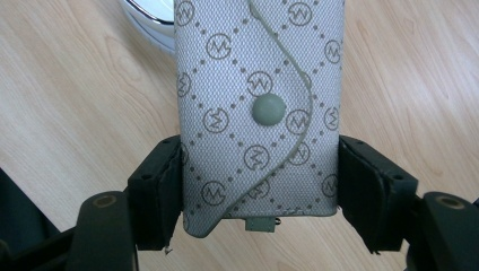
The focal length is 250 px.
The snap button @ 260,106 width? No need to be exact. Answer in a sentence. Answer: The physical width of the snap button @ 260,106 comes out to 10 millimetres.
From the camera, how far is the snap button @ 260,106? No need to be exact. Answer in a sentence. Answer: Judging by eye, the snap button @ 260,106 is 80 millimetres from the camera.
